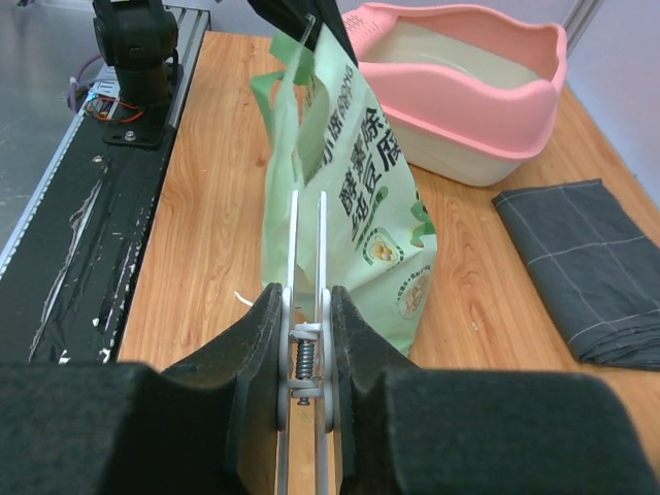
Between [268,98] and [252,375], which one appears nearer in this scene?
[252,375]

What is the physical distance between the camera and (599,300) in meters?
0.44

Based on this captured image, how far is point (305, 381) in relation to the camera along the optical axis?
0.392 feet

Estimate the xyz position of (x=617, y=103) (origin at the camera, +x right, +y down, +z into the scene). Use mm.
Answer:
(517, -251, 706)

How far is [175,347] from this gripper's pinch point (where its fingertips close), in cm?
26.7

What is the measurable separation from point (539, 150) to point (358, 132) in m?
0.36

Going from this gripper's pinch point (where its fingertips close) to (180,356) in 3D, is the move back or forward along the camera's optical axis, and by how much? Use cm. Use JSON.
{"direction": "forward", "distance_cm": 21.5}

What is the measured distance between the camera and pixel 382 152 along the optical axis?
0.27m

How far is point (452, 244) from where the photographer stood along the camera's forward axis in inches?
19.40

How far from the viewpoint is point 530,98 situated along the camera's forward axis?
0.45 metres

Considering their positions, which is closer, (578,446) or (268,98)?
(578,446)

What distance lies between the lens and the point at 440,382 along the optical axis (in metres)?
0.03

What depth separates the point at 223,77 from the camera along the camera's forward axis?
25.18 inches

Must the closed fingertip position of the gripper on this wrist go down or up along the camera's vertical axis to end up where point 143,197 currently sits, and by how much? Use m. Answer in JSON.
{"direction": "up", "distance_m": 0.075}

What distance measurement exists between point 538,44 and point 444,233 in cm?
34.2

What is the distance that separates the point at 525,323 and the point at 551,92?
0.26 m

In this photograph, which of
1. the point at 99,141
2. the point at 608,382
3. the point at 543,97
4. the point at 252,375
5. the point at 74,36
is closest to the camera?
the point at 252,375

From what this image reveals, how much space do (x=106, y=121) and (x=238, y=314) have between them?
34.0 centimetres

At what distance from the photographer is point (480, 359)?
40.6 centimetres

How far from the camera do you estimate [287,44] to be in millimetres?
265

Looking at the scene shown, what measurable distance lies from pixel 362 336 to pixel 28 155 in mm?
549

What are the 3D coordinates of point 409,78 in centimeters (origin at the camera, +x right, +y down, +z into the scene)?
(9.9, -19.8, 47.5)

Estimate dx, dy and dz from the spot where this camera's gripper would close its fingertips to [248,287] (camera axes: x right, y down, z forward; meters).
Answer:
(-0.075, 0.024, 0.268)

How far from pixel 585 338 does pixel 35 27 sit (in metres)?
0.90

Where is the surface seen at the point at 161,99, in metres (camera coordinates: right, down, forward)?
(-0.231, -0.202, 0.555)

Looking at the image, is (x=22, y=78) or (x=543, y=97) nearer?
(x=543, y=97)

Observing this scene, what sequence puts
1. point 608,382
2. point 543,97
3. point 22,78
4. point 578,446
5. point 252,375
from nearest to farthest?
point 578,446 → point 252,375 → point 608,382 → point 543,97 → point 22,78
